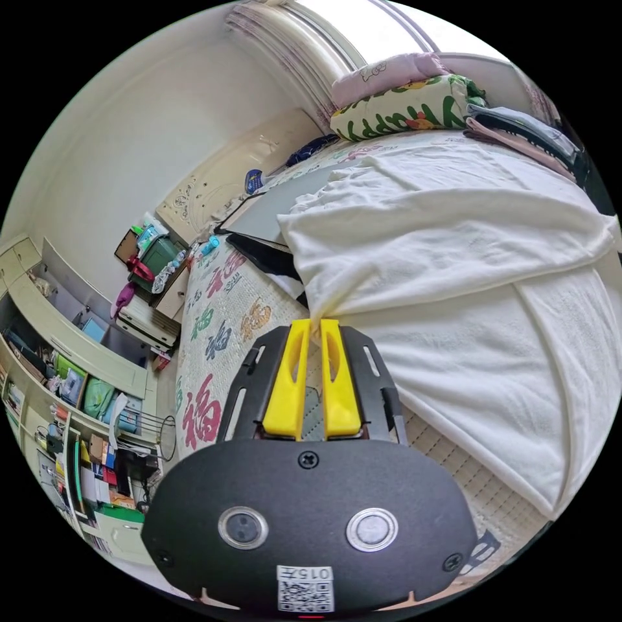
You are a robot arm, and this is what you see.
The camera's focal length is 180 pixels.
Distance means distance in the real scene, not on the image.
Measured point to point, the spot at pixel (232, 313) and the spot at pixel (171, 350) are 2.35 m apart.
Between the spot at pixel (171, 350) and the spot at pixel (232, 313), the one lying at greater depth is the spot at pixel (171, 350).
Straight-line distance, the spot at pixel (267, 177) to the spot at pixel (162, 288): 1.70 m.
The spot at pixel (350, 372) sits 0.08 m from the camera.
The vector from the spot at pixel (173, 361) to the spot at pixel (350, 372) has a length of 2.64 m.
